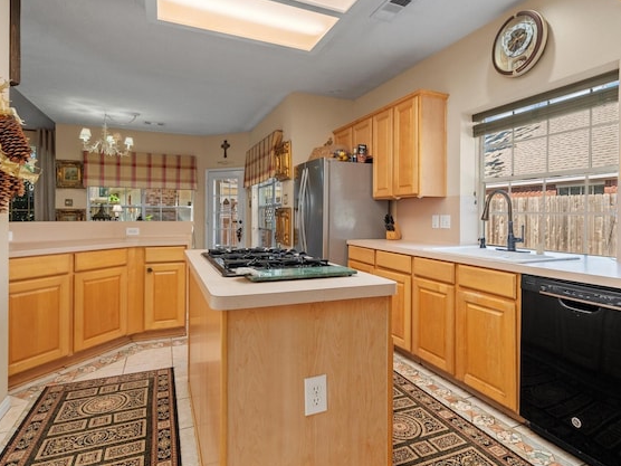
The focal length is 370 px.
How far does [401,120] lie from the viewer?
133 inches

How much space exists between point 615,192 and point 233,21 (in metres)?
3.06

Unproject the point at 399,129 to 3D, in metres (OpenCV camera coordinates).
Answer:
(0.82, -0.96, 3.39)

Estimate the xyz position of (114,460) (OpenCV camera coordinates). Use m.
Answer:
(-0.88, 1.02, 1.73)

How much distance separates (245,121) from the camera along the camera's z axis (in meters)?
5.97

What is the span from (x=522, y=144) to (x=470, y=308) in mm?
1417

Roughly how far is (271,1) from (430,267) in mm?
2196

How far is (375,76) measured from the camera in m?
3.91

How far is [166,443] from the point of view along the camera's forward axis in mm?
1862

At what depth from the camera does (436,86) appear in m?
3.35

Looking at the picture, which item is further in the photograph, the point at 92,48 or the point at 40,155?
the point at 40,155

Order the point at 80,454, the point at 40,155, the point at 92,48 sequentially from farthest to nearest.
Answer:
the point at 40,155
the point at 92,48
the point at 80,454

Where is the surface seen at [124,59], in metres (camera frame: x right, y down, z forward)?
(-1.81, -1.69, 3.62)

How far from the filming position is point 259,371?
113 centimetres

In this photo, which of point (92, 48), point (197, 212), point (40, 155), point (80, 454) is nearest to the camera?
point (80, 454)

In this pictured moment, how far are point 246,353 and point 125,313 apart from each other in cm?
252

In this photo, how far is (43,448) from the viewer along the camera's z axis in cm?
182

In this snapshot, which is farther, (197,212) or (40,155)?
(197,212)

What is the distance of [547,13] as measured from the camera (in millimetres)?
2379

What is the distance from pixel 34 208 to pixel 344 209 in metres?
4.62

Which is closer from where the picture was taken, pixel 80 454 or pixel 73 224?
pixel 80 454

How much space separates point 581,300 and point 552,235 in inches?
44.0

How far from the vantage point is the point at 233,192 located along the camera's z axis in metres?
7.01
